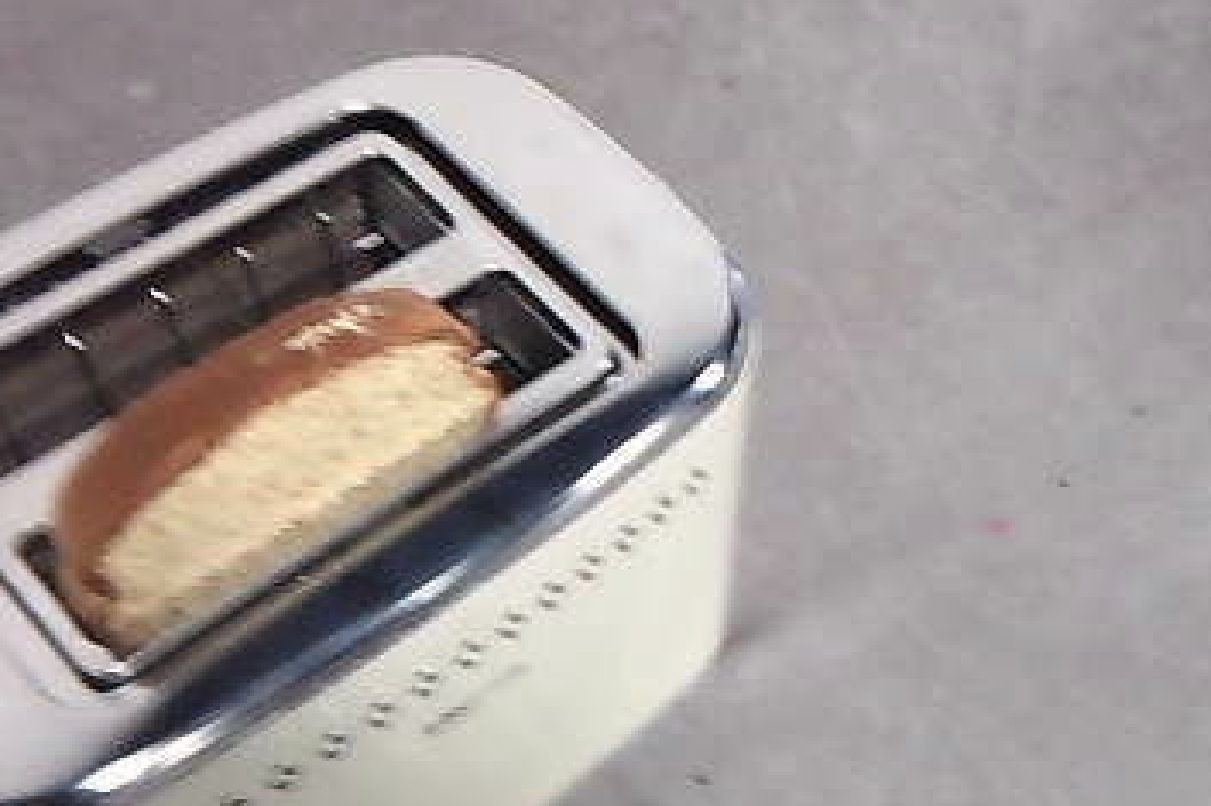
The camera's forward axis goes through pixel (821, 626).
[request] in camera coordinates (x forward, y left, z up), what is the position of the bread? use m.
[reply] (0.349, 0.124, 0.041)
